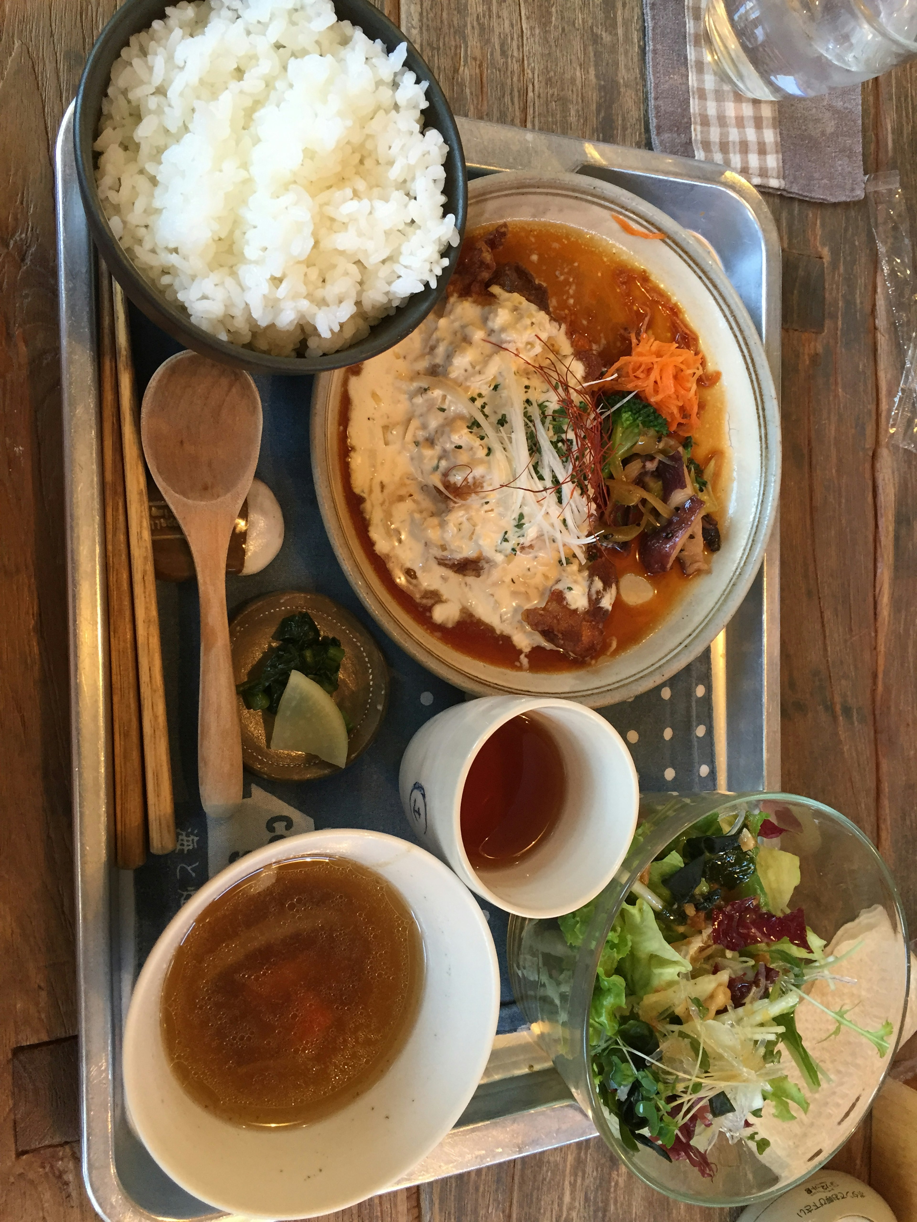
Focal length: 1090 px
How far back from the lens is the wooden chopstick at x=119, y=605?
1) 38.9 cm 2) 68.2 cm
1)
Please report the distance between the lens and the wooden spoon.
1) 39.2 cm 2) 22.3 cm
1)
Where along the depth axis is the surface at x=51, y=577, counting from the camera?
1) 19.0 cm 2) 41.2 cm
2)
Which has the larger distance to the camera, the ceramic main dish plate or the pair of wooden chopsticks?
1) the ceramic main dish plate 2) the pair of wooden chopsticks
1)
